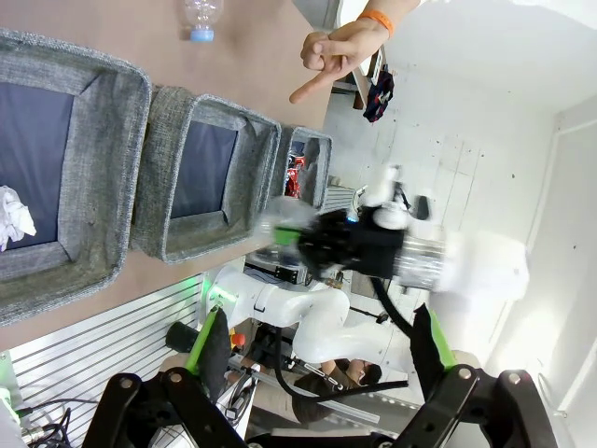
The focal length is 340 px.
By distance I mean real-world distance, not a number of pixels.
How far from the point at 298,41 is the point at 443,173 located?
3.468 metres

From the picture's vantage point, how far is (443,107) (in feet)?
12.043

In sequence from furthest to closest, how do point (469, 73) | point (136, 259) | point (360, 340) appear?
point (469, 73) → point (360, 340) → point (136, 259)

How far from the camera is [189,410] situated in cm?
9.3

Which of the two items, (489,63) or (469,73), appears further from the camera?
(469,73)

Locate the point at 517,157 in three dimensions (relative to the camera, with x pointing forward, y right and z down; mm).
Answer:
(3430, 2599, -861)

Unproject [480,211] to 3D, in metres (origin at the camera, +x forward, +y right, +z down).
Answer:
(3.632, 2.136, -0.208)

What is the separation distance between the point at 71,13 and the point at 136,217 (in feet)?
0.868

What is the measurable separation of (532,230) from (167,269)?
417.2 centimetres

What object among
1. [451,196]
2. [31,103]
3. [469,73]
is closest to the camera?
[31,103]

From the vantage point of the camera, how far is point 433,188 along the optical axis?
12.426 feet

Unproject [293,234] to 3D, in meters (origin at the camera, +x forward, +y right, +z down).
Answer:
(0.463, -0.010, 0.008)

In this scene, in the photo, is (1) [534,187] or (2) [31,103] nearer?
(2) [31,103]

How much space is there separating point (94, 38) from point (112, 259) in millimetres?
243

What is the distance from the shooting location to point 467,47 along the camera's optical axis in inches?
102.22

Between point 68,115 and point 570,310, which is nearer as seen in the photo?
point 68,115

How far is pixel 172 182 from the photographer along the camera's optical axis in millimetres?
369

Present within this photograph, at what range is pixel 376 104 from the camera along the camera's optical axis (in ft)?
9.106

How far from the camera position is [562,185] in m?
2.886

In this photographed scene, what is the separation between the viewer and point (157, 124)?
0.369m

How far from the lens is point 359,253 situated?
421mm

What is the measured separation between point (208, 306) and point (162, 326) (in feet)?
0.602

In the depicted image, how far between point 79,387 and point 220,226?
0.460 m
